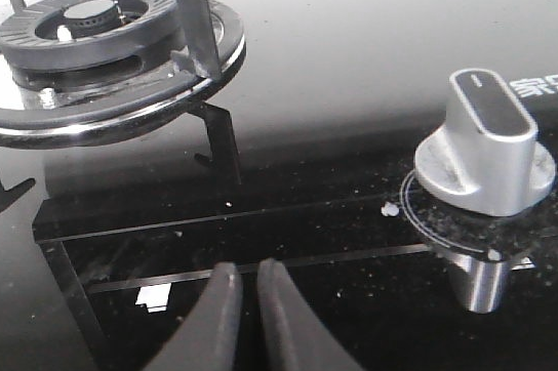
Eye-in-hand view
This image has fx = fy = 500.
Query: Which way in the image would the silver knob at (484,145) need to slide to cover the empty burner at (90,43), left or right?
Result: left
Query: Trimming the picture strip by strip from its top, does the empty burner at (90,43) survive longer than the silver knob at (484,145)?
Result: no
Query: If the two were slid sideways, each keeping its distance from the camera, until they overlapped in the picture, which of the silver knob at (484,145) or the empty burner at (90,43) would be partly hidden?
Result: the empty burner
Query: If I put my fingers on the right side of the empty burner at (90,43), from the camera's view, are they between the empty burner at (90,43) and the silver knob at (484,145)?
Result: yes
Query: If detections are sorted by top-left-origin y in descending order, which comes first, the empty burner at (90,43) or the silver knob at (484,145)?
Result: the silver knob
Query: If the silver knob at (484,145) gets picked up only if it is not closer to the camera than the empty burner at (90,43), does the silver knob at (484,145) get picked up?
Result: no
